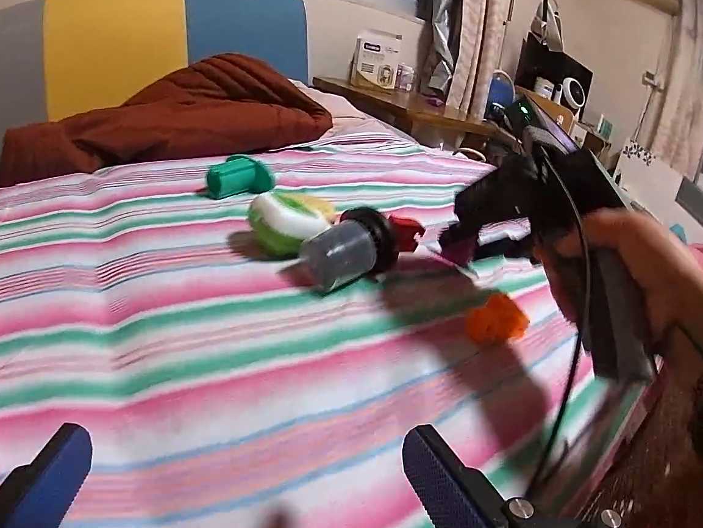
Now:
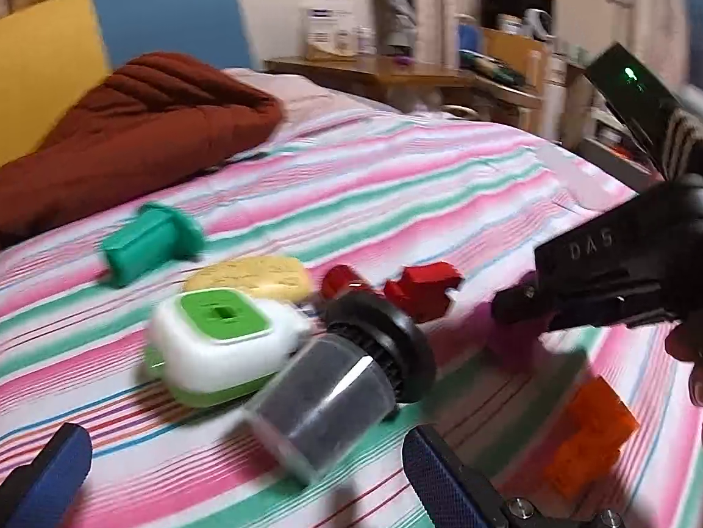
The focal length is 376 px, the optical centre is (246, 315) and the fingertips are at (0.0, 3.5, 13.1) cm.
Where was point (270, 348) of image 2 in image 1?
[316, 224]
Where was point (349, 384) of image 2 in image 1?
[357, 241]
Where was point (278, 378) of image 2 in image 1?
[320, 235]
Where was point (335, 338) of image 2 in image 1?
[352, 222]
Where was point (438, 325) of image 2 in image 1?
[408, 256]
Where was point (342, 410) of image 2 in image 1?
[352, 251]
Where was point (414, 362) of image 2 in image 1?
[389, 243]
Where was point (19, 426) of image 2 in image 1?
[144, 250]
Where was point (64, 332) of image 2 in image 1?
[174, 213]
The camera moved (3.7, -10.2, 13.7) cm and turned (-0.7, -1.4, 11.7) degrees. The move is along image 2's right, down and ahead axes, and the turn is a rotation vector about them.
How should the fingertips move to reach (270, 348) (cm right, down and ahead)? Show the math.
Match in image 1: (316, 224)
Lens distortion: small
Without the rotation = (316, 224) rotated by (0.7, 1.4, -11.7) degrees = (305, 205)
Disparity in y = 205 − 348 = -143 px
Pixels from centre = 205 − 315 = -110 px
Depth = (focal length × move down − pixels from centre × move ahead) ÷ disparity = (376 × (-10.2) − (-110) × 13.7) ÷ (-143) = (-3835.2 − (-1507)) ÷ (-143) = -2328.2 ÷ (-143) = 16.3 cm
Right of the camera = (x − centre x) × depth ÷ focal length = (270 − 246) × 16.3 ÷ 376 = 1.0 cm
Down from the camera = (y − centre y) × depth ÷ focal length = (348 − 315) × 16.3 ÷ 376 = 1.4 cm
Offset = (right, down, depth) − fingertips = (1.0, 1.4, 16.3) − (0.0, 3.5, 13.1) = (1.0, -2.1, 3.2) cm
Would the fingertips close on that exact spot? no
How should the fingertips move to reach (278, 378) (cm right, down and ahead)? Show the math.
Match in image 1: (320, 235)
Lens distortion: small
Without the rotation = (320, 235) rotated by (0.7, 1.4, -11.7) degrees = (311, 215)
Disparity in y = 215 − 378 = -163 px
Pixels from centre = 215 − 315 = -100 px
Depth = (focal length × move down − pixels from centre × move ahead) ÷ disparity = (376 × (-10.2) − (-100) × 13.7) ÷ (-163) = (-3835.2 − (-1370)) ÷ (-163) = -2465.2 ÷ (-163) = 15.1 cm
Right of the camera = (x − centre x) × depth ÷ focal length = (278 − 246) × 15.1 ÷ 376 = 1.3 cm
Down from the camera = (y − centre y) × depth ÷ focal length = (378 − 315) × 15.1 ÷ 376 = 2.5 cm
Offset = (right, down, depth) − fingertips = (1.3, 2.5, 15.1) − (0.0, 3.5, 13.1) = (1.3, -1.0, 2.0) cm
Would the fingertips close on that exact spot? no
